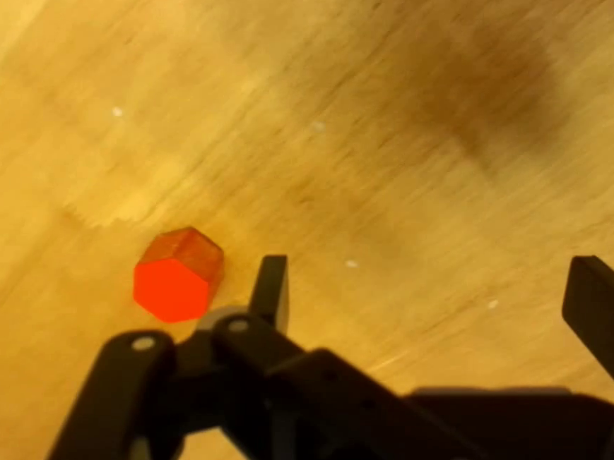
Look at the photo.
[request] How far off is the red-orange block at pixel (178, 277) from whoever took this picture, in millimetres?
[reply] About 241 millimetres.
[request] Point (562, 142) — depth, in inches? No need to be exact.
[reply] Close to 9 inches.
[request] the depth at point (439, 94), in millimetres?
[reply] I'd say 216 millimetres.
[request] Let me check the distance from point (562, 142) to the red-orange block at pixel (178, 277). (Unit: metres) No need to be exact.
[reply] Roughly 0.18 metres in a straight line.
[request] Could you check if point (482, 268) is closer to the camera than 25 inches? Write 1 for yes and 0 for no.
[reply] 1
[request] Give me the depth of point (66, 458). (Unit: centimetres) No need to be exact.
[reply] I'd estimate 8 centimetres.
